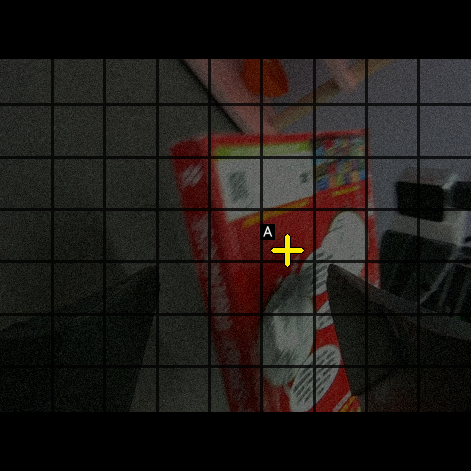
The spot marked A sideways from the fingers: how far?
Right by 2.2 cm
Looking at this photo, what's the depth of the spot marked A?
Roughly 13.8 cm
